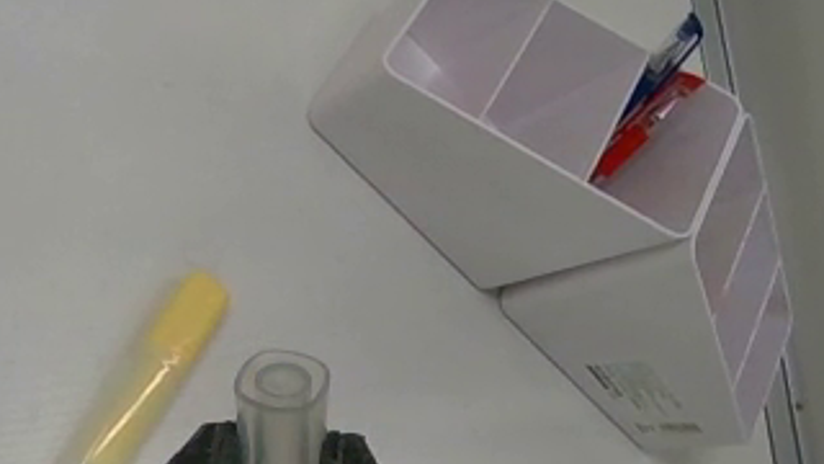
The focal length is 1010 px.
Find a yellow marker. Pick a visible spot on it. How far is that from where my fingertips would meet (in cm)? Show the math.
Where the fingertips would meet: pixel (276, 450), depth ≈ 14.9 cm
Yellow marker: pixel (155, 364), depth ≈ 43.2 cm
Forward = object depth - fingertip depth = 43.2 - 14.9 = 28.3 cm
Right of the fingertips ≈ -6.2 cm
Down from the fingertips ≈ -0.4 cm
Distance = √(forward² + right² + down²) = √(28.3² + (-6.2)² + (-0.4)²) = 29.0 cm
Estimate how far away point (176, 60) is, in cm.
47.7
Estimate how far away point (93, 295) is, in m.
0.436
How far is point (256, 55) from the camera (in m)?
0.501
